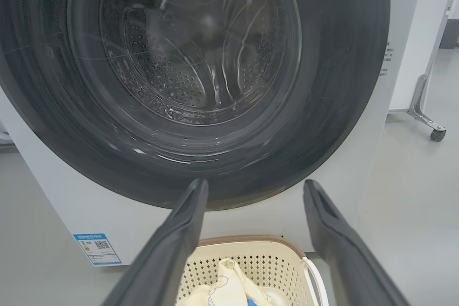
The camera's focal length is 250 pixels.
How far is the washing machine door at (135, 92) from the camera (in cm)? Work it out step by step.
Real size ~ 45.9 cm
Endpoints: (5, 92), (371, 92)
Apparent size = 371 - 5 = 366 px
Depth = focal length * real size / apparent size = 250 * 45.9 / 366 = 31.4 cm
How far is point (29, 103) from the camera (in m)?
0.31
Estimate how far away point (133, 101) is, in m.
0.38
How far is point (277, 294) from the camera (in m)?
0.48
